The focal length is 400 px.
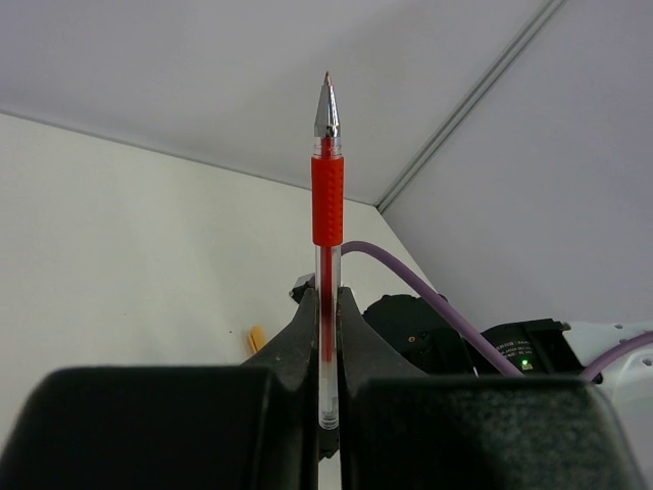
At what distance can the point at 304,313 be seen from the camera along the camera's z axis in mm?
118

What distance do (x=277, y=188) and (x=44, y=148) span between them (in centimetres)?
40.0

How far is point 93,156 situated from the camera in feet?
1.847

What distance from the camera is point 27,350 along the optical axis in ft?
1.112

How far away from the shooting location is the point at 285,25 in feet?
2.084

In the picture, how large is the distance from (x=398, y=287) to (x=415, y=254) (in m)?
0.247

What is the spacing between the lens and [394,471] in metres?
0.030

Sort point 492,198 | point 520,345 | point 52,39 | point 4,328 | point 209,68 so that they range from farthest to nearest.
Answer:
1. point 492,198
2. point 209,68
3. point 52,39
4. point 4,328
5. point 520,345

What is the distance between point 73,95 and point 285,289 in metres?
0.416

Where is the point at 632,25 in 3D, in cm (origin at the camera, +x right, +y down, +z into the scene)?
(56.5, -41.8, 74.7)

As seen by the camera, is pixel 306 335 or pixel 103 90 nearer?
pixel 306 335

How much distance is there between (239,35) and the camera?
2.014 feet

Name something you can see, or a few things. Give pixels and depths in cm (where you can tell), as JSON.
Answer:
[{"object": "red pen", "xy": [328, 199], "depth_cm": 11.2}, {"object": "purple cable", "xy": [408, 281]}]

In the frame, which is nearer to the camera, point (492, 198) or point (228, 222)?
point (228, 222)

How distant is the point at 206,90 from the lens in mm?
657

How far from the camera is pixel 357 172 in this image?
0.984 meters

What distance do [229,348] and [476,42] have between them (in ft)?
2.594

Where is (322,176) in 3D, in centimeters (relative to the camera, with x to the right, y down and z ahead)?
(-0.3, -1.9, 10.8)
